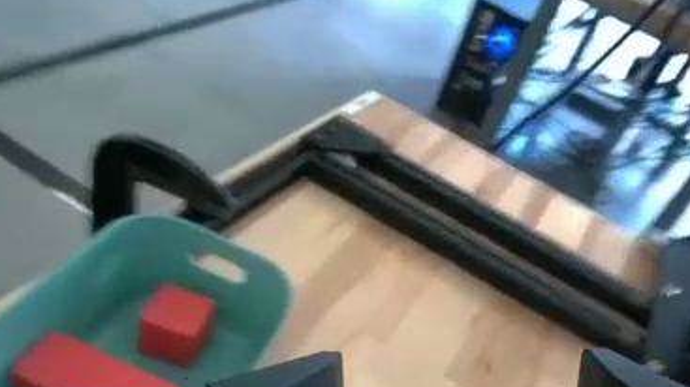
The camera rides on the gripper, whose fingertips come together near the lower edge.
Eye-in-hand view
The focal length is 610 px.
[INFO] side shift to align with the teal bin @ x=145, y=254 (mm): left by 155
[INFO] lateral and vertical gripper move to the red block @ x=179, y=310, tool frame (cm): left by 13, then down by 8
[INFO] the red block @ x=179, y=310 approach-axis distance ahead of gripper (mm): 205
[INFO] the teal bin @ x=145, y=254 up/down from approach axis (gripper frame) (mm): down by 50
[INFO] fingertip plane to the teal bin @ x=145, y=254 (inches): 9
